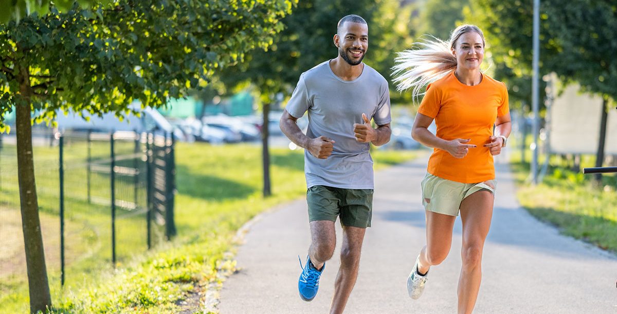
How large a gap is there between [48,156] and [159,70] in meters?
13.9

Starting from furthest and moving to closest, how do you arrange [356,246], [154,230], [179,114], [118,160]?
[179,114] → [154,230] → [118,160] → [356,246]

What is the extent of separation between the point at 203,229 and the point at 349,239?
24.9 feet

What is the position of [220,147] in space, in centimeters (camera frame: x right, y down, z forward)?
(-422, -43, 3928)

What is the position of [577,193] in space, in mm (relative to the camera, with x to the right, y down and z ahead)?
(5218, 704, 15938)

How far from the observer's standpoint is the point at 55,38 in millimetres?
5672

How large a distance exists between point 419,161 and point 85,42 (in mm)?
29720

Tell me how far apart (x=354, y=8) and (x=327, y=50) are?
3.40ft

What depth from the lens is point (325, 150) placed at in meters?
4.97

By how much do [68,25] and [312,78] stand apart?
1.89 m

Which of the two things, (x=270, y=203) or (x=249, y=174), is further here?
(x=249, y=174)

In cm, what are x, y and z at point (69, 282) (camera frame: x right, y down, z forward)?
(-260, 136, 893)

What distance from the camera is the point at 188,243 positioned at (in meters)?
10.8

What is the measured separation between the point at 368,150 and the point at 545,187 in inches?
542

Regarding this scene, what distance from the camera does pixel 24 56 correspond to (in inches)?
235

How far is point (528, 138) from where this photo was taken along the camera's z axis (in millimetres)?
68438

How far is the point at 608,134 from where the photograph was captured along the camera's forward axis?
776 inches

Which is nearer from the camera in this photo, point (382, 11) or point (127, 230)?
point (127, 230)

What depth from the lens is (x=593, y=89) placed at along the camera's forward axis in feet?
52.7

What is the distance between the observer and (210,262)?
851 centimetres

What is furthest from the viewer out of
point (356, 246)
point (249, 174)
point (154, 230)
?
point (249, 174)

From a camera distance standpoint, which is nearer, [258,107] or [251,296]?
[251,296]

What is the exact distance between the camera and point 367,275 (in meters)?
7.91
